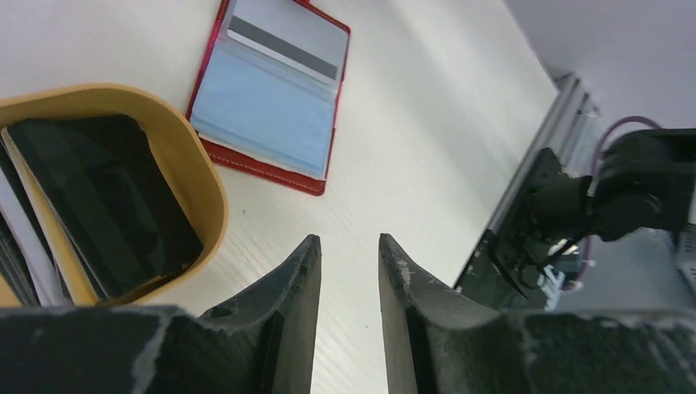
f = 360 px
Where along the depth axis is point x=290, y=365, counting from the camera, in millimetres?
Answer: 76 mm
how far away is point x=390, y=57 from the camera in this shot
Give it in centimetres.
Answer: 34.0 cm
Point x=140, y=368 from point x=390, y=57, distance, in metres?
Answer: 0.348 m
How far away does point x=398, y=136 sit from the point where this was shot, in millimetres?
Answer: 323 mm
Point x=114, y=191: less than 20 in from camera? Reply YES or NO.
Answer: YES
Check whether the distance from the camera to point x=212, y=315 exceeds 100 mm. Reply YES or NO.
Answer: NO
